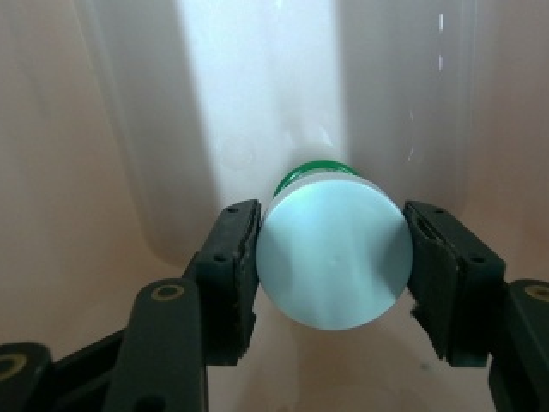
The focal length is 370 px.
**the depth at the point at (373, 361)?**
The range from the camera to the point at (373, 361) is 19.2 cm.

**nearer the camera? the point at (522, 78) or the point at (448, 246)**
Looking at the point at (522, 78) and the point at (448, 246), the camera sits closer to the point at (448, 246).

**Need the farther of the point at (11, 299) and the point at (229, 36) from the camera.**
When the point at (11, 299) and the point at (229, 36) are compared by camera distance, the farther is the point at (11, 299).

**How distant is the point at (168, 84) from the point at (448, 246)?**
As the crow flies, the point at (448, 246) to the point at (168, 84) is 11.7 cm.

